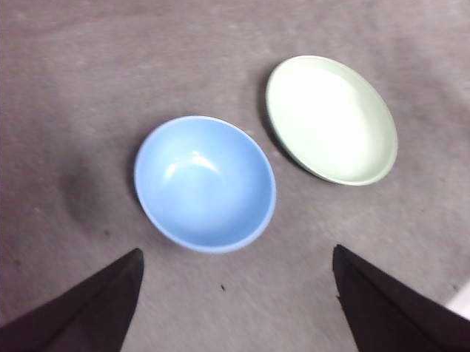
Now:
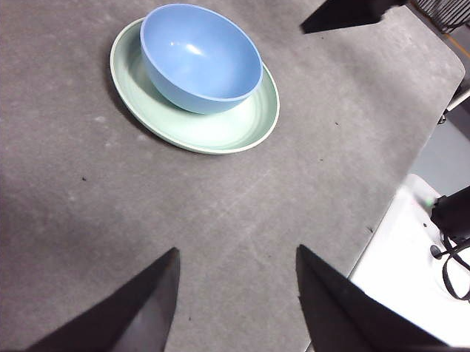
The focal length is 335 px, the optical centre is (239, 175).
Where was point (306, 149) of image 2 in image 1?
[409, 197]
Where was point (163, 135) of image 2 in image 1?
[296, 157]
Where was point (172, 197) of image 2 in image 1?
[290, 209]
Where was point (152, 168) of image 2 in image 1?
[280, 180]
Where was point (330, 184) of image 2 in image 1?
[425, 235]
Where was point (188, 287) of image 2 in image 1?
[290, 285]
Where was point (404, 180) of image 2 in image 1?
out of view
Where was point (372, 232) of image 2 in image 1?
[455, 290]
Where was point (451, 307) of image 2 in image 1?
out of view
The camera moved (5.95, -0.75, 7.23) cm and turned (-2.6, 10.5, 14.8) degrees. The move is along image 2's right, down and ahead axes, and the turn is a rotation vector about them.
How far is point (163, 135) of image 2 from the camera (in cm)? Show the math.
Same point in image 1: (296, 157)
Lens distortion: small
Without the rotation = (296, 157) rotated by (2.6, -10.5, -14.8) degrees = (226, 136)
Disparity in x = 226 - 163 = 63 px
Pixels from centre = 226 - 239 = -13 px
Depth = (focal length * move right - pixels from centre * move ahead) / disparity = (335 * 5.95 - (-13) * 7.23) / 63 = (1993.25 - (-93.99)) / 63 = 2087.24 / 63 = 33.1 cm
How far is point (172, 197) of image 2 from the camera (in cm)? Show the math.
Same point in image 1: (290, 209)
Lens distortion: small
Without the rotation = (290, 209) rotated by (2.6, -10.5, -14.8) degrees = (234, 187)
Disparity in x = 234 - 172 = 62 px
Pixels from centre = 234 - 239 = -5 px
Depth = (focal length * move right - pixels from centre * move ahead) / disparity = (335 * 5.95 - (-5) * 7.23) / 62 = (1993.25 - (-36.15)) / 62 = 2029.4 / 62 = 32.7 cm
